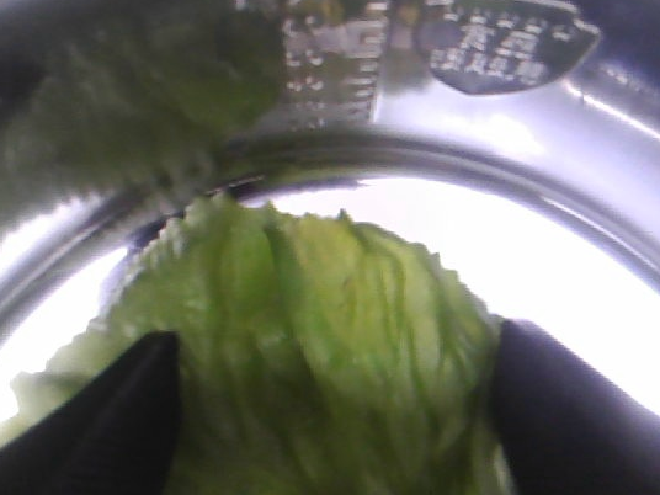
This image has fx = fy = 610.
Could you estimate how far the vegetables @ (324, 352) is from the camera?
A: 10.6 cm
B: 22.7 cm
C: 4.9 cm
D: 2.3 cm
A
What's the distance to pixel (654, 136) from the camera position?
A: 7.2 cm
B: 4.2 cm
C: 12.1 cm
D: 20.5 cm
C
how far between the vegetables @ (324, 352) and pixel (345, 329)
In centimetres, please.
0.5 cm
